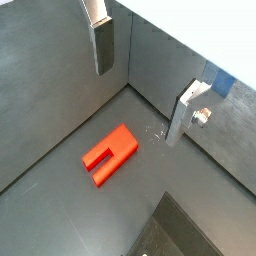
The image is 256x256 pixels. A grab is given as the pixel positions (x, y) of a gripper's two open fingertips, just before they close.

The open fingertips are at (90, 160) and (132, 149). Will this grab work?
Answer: No

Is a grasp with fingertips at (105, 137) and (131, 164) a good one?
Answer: Yes

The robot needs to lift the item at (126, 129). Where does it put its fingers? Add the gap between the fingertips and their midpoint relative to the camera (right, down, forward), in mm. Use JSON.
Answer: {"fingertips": [[97, 139], [128, 172]], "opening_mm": 86, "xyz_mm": [-26, 40, 315]}

